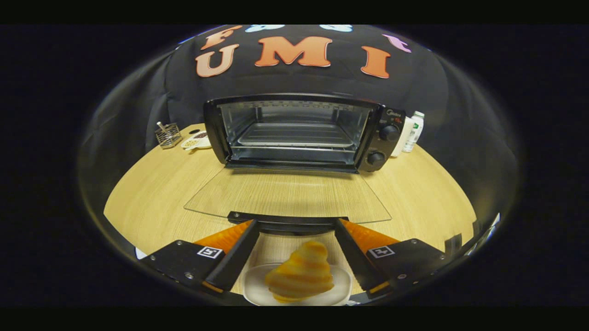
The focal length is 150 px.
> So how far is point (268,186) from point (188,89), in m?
0.962 m.
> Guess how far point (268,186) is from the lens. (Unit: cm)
29.5 cm.
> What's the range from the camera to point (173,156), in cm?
39.0 cm.
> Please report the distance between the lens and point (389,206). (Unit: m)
0.250 m.
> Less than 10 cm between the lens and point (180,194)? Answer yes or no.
No.
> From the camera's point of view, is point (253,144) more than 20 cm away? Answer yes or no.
Yes.
